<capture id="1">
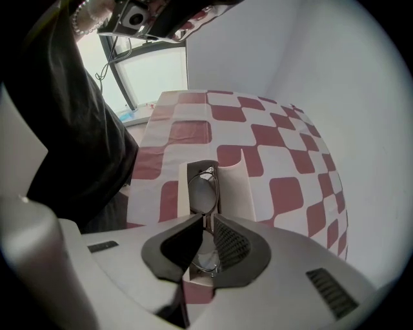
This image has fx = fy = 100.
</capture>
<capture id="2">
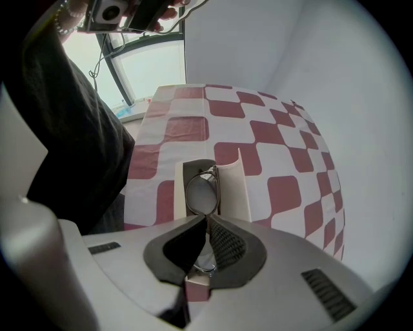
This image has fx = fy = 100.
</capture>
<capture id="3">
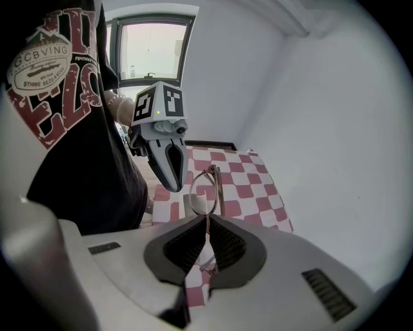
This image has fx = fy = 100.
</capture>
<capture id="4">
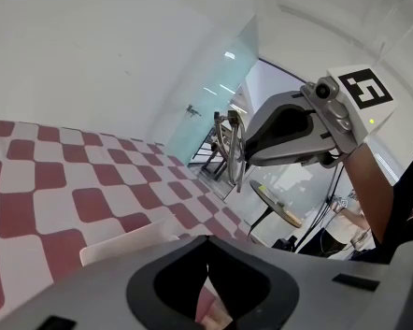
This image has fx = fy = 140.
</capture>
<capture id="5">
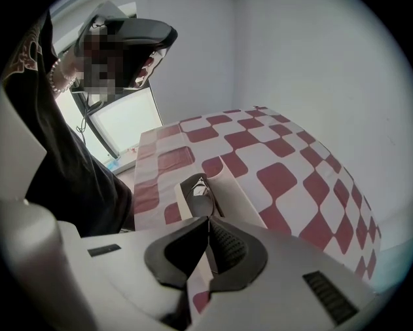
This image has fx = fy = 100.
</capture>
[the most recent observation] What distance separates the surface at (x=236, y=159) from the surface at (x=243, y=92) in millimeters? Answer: Best guess: 1320 millimeters.
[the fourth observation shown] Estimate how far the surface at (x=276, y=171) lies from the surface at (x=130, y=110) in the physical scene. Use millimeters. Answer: The distance is about 2069 millimeters.
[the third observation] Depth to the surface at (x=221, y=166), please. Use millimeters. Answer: The depth is 481 millimeters.
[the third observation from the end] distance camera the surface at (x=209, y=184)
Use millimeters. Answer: 400 millimeters, roughly.
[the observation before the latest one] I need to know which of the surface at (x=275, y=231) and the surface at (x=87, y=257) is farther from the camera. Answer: Farther: the surface at (x=275, y=231)
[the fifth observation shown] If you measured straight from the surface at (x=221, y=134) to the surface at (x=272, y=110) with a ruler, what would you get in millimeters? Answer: Somewhere around 358 millimeters.
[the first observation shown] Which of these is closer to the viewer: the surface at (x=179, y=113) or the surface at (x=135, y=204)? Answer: The surface at (x=135, y=204).
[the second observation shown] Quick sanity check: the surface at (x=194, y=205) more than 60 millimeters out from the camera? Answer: Yes.
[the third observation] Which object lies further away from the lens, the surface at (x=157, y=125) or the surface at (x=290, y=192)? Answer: The surface at (x=290, y=192).
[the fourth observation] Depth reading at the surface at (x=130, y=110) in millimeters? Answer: Approximately 1072 millimeters.
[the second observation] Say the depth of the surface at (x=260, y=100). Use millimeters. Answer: Maybe 252 millimeters.
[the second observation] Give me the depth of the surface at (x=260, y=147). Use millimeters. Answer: Estimated at 181 millimeters.
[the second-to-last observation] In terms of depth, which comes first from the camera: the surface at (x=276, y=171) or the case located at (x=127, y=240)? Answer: The case located at (x=127, y=240) is in front.
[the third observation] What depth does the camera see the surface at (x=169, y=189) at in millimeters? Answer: Looks like 177 millimeters.
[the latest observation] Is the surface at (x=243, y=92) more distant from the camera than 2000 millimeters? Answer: No.
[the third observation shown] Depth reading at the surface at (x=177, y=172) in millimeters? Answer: Estimated at 195 millimeters.
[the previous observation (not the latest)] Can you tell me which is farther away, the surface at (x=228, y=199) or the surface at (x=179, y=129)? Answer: I think the surface at (x=228, y=199).
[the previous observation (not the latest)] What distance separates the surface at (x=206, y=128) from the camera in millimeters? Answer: Depth: 2143 millimeters.
